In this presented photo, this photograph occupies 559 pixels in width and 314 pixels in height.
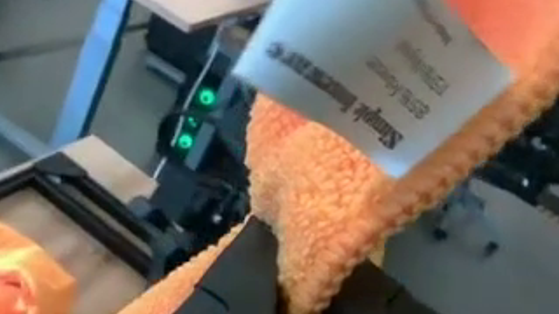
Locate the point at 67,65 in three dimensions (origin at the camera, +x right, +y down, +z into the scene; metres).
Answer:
(-1.074, -0.463, 2.775)

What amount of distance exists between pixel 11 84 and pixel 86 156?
180.0cm

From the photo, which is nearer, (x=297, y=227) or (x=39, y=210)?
(x=297, y=227)

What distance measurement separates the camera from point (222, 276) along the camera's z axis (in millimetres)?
78

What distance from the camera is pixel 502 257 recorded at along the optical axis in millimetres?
3299

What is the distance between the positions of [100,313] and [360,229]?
669 mm

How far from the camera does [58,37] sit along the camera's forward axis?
2960 millimetres

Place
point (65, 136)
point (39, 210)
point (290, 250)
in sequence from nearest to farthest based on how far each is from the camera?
point (290, 250), point (39, 210), point (65, 136)

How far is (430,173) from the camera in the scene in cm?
8.5

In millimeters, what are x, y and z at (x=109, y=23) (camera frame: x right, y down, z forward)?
(-529, -415, 1712)

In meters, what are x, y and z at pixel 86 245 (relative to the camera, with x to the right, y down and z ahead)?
(-0.266, 0.121, 0.761)

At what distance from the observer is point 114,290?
72.1 centimetres

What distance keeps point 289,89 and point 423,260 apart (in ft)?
9.68

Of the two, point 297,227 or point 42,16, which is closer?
point 297,227

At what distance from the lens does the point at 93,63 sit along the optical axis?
1784 mm

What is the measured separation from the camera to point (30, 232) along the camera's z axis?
72.9 cm

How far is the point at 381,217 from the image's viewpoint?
3.28 inches

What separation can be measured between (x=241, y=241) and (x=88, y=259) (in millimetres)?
708

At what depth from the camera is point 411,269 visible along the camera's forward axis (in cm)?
278.1

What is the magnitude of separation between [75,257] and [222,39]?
47.09 inches

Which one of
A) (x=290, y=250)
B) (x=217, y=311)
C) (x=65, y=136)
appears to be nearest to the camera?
(x=217, y=311)

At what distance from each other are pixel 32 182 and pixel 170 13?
0.75 m
